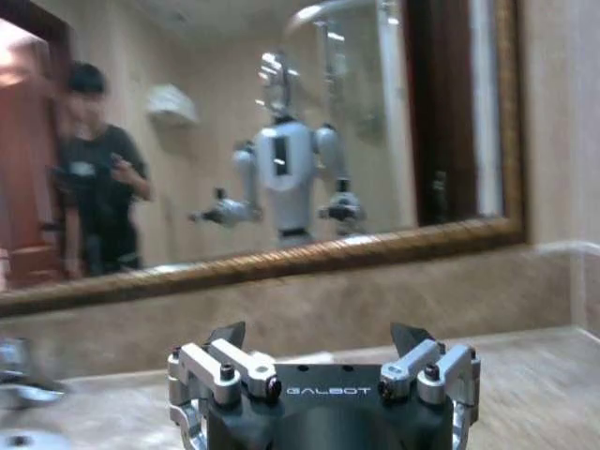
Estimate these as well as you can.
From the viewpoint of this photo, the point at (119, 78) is 2.24 metres away.
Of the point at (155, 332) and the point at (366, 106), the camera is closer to the point at (155, 332).
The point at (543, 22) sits 0.53 metres from the camera.
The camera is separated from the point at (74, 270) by 1.61 metres.
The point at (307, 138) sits 1.41 metres from the camera.
